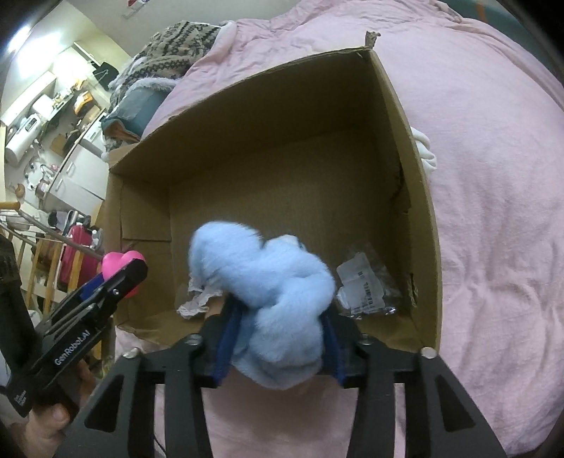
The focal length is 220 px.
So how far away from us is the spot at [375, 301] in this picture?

From where the picture was taken, the spot at [375, 301] is about 167 mm away.

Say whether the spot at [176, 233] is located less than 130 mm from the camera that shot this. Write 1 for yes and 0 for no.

0

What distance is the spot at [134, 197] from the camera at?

The spot at [134, 197] is at a depth of 225 mm.

